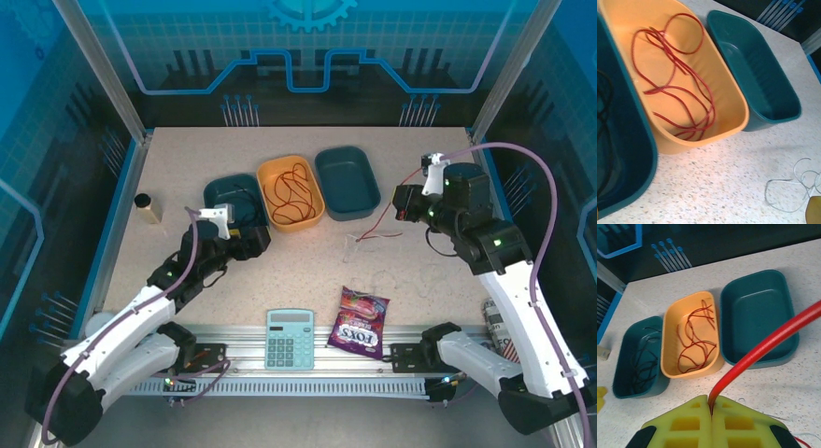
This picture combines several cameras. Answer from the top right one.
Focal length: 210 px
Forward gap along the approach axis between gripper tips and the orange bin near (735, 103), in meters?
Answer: 0.24
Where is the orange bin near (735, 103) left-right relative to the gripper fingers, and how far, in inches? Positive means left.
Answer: -2
